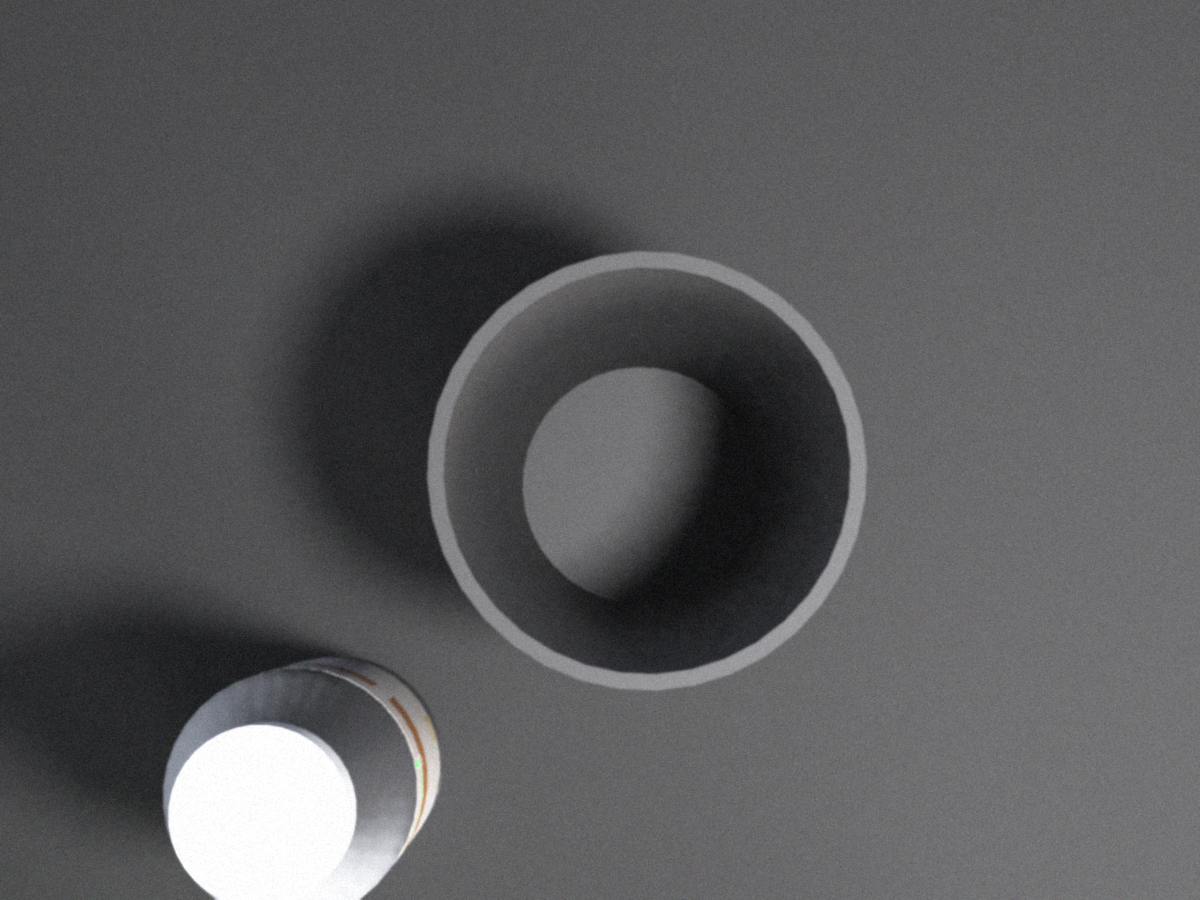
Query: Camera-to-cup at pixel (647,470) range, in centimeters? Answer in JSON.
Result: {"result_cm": 61}
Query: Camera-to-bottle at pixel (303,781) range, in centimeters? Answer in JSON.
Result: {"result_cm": 47}
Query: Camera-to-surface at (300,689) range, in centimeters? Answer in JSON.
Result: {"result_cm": 51}
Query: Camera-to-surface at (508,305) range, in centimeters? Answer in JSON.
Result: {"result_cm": 53}
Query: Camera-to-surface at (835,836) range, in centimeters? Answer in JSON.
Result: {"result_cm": 61}
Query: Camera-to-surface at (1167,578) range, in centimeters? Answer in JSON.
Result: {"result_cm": 62}
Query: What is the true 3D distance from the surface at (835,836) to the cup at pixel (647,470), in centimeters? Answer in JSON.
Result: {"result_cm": 9}
